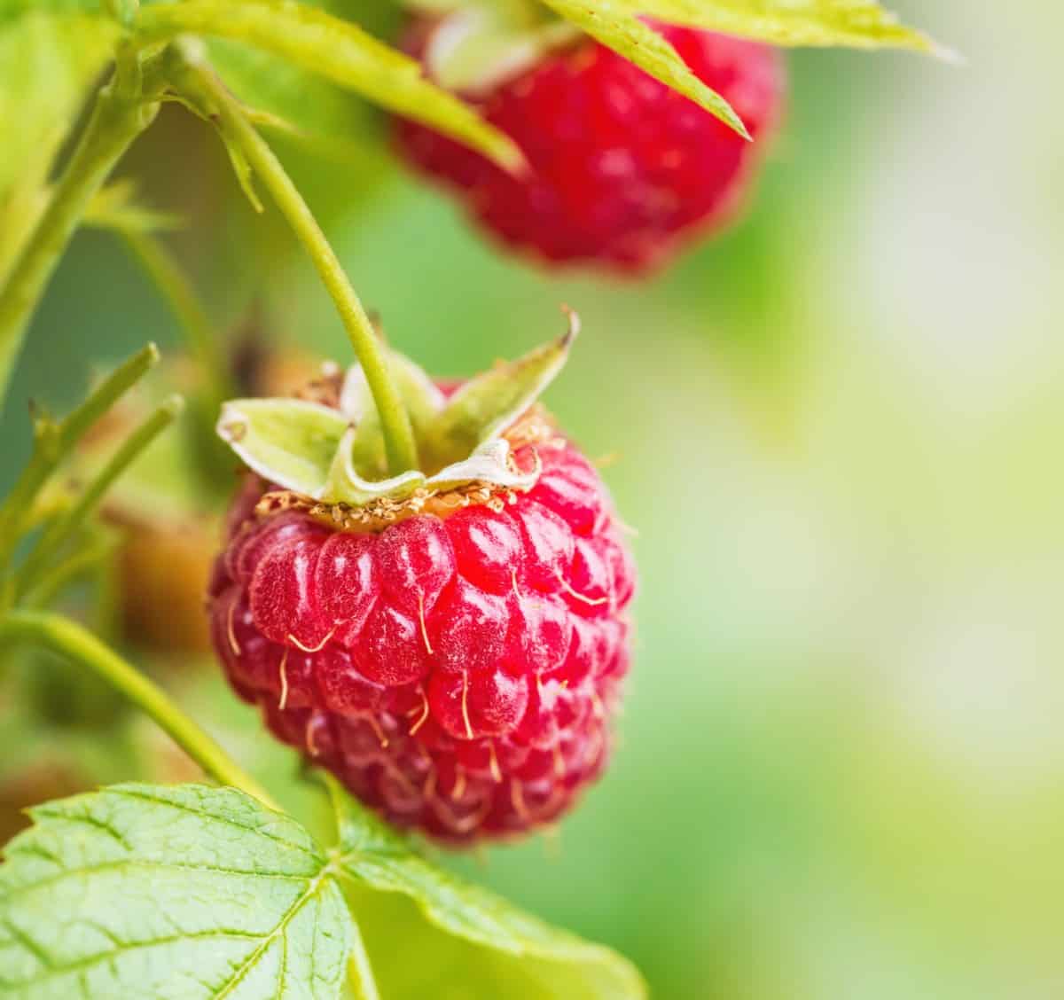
Between the point at (545,85) and the ripe red raspberry seen at (437,648), the one more in the foreground is the ripe red raspberry seen at (437,648).
The distance between the camera and the point at (216,816) comes out to 10 centimeters.
Measured point to point, the point at (545,85) and the ripe red raspberry seen at (437,648) are 5 centimeters apart.
Seen from the camera, the point at (584,590) lies at a depth of 11 centimeters.
The real-world distance between the point at (584,590) and the point at (216,816) is approximately 2 centimeters.
The camera sees the point at (269,660) at a depth of 11 centimeters.
